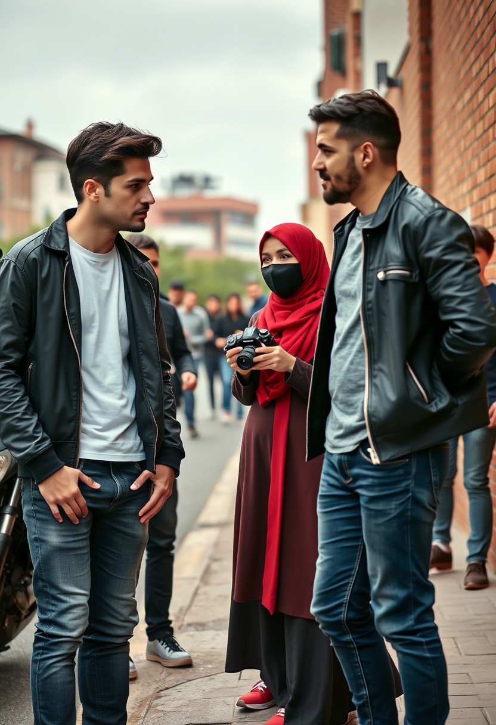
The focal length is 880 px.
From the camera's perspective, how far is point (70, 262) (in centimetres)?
296

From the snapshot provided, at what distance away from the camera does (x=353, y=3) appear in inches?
622

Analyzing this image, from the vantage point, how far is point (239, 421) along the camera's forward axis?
1705cm

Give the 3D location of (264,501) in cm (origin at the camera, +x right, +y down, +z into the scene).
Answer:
(7, 58, 364)

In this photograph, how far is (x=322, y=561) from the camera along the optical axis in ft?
9.47

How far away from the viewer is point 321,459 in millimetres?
3531

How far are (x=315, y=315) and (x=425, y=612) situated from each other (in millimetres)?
1370

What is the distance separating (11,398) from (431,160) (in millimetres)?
6302

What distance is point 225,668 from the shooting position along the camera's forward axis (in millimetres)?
3805

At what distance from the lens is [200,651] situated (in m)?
4.74

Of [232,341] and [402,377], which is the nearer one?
[402,377]

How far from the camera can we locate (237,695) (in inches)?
157

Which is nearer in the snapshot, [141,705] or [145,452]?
[145,452]

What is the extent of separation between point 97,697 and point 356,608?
0.99 m

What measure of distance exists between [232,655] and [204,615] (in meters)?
1.70

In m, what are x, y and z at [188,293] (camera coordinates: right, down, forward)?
(-1.15, -1.32, 16.81)

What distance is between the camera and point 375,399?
2.61 m

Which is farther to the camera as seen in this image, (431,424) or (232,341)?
(232,341)

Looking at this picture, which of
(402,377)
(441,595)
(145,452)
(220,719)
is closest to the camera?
(402,377)

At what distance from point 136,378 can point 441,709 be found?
1.47 metres

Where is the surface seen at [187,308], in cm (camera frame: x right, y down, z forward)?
(-111, -99, 1599)

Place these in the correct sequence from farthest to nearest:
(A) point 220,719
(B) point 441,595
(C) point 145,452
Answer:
(B) point 441,595
(A) point 220,719
(C) point 145,452

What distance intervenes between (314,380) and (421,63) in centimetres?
598
